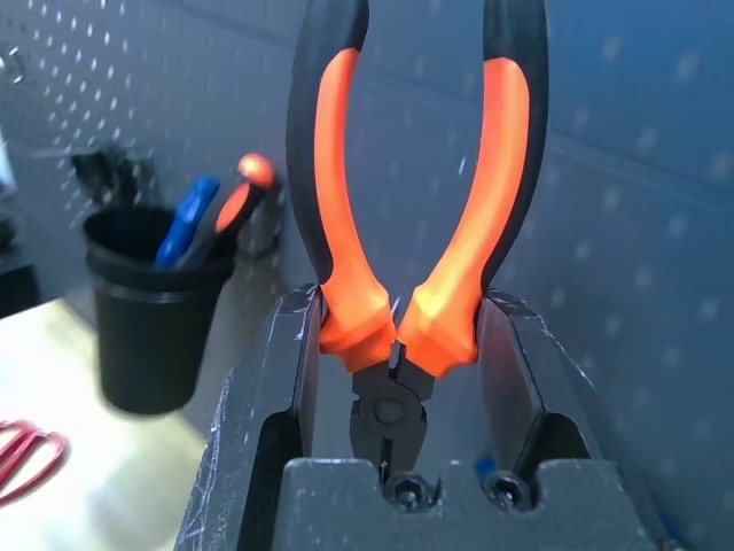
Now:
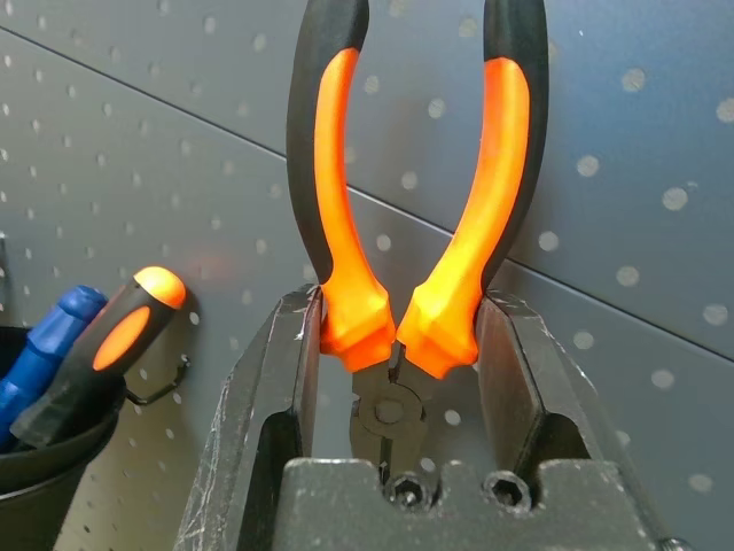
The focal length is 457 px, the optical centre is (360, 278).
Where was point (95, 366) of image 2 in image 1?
[216, 230]
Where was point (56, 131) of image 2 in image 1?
[177, 67]
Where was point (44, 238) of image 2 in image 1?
[176, 151]
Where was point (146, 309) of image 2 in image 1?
[246, 188]
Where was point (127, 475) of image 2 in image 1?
[247, 324]
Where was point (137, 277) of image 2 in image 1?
[238, 167]
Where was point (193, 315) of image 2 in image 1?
[280, 196]
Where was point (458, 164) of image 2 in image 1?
[448, 53]
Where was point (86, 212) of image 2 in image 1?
[202, 127]
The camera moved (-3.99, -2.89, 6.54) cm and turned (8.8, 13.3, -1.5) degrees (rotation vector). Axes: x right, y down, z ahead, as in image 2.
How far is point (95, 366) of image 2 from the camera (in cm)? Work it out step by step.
In image 1: (216, 230)
Lens distortion: small
With the camera's turn undone = (216, 230) rotated by (-8.8, -13.3, 1.5) degrees = (89, 294)
Parallax in y = 294 − 366 = -72 px
Pixels from centre = 294 − 278 = 16 px
Depth = (focal length × move down − pixels from centre × move ahead) / parallax = (457 × (-2.89) − 16 × 6.54) / (-72) = (-1320.73 − 104.64) / (-72) = -1425.37 / (-72) = 19.8 cm
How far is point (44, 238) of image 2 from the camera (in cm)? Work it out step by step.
In image 1: (176, 151)
Lens distortion: small
With the camera's turn undone = (176, 151) rotated by (-8.8, -13.3, 1.5) degrees = (49, 206)
Parallax in y = 206 − 238 = -32 px
Pixels from centre = 206 − 278 = -72 px
Depth = (focal length × move down − pixels from centre × move ahead) / parallax = (457 × (-2.89) − (-72) × 6.54) / (-32) = (-1320.73 − (-470.88)) / (-32) = -849.85 / (-32) = 26.6 cm
